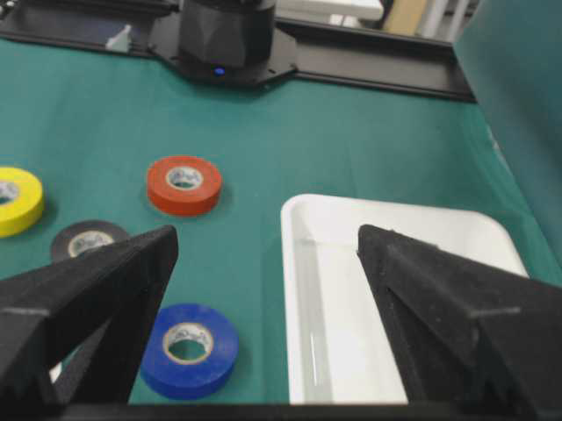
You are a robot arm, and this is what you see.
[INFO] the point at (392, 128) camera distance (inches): 28.4
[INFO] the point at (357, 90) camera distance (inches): 30.7
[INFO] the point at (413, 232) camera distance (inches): 21.5
